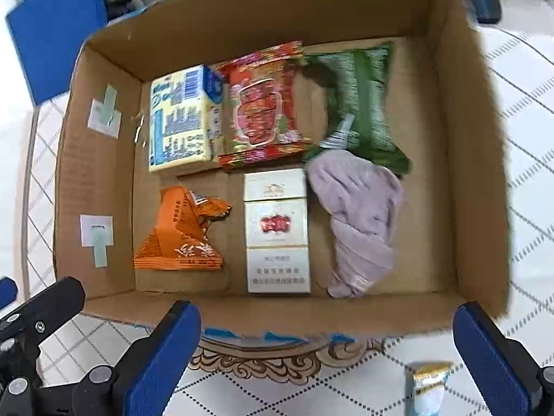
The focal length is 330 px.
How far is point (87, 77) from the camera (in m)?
0.242
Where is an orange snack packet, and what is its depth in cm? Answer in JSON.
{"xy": [177, 244], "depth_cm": 24.6}
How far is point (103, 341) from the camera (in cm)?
32.4
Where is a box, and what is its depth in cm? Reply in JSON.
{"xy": [186, 122], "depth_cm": 25.9}
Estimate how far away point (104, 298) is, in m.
0.259
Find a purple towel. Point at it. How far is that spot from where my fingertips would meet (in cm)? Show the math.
Where the fingertips would meet: pixel (328, 303), depth ≈ 12.9 cm
Purple towel: pixel (362, 195), depth ≈ 22.6 cm
Ahead = object depth - fingertip depth = 22.6 - 12.9 = 9.7 cm
Right of the fingertips ≈ 2.4 cm
Down from the fingertips ≈ -4.8 cm
Straight-line distance = √(ahead² + right² + down²) = √(9.7² + 2.4² + (-4.8)²) = 11.1 cm
